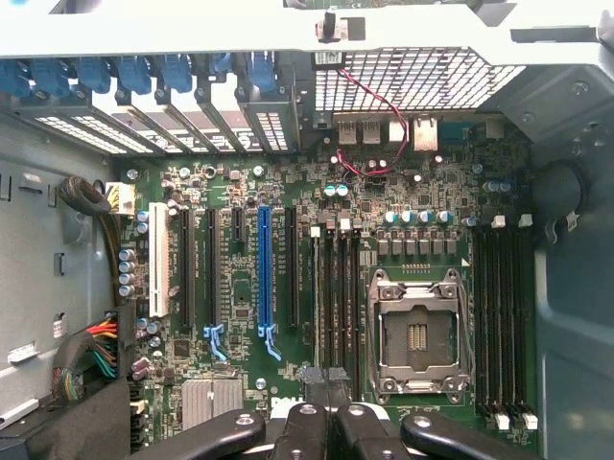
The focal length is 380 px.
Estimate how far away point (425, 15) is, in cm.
14.8
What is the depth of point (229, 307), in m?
0.30
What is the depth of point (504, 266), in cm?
29.2
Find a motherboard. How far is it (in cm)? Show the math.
Location: (278, 268)
Endpoints: (125, 296), (531, 285)
Span in the image = √((531 − 125)² + (296 − 285)²) = 406 px
Physical span ≈ 32.0 cm
Distance from the camera = focal length × physical span / span in the image = 380 × 32.0 / 406 = 30.0 cm
